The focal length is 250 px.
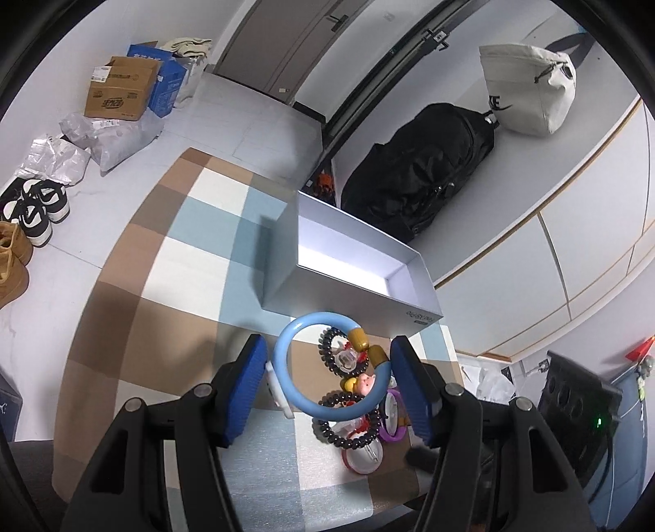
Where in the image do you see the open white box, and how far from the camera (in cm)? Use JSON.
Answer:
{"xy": [352, 262], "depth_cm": 31.2}

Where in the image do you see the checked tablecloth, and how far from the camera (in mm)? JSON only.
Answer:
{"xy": [184, 254], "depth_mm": 189}

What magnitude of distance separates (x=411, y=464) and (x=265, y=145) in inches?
59.38

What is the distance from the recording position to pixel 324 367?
21.1 centimetres

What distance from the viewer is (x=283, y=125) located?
1.617m

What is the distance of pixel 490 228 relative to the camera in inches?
17.76

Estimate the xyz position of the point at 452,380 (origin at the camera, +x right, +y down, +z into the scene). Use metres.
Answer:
(0.179, 0.144, 0.307)

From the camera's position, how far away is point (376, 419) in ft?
0.579

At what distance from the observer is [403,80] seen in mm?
1002

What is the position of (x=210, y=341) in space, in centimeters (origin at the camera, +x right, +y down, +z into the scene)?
(-8.5, 4.6, 16.5)

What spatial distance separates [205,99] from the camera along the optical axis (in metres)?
1.219

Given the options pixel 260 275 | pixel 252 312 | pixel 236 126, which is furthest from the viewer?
pixel 236 126

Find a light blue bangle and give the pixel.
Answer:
(328, 366)

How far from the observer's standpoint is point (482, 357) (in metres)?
1.138

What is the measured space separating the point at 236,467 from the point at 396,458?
150mm

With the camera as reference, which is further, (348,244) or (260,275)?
(348,244)

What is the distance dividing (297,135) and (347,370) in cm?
182.6

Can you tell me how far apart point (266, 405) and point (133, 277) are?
0.139m

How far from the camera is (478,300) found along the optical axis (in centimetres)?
64.2

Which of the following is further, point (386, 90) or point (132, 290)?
point (386, 90)
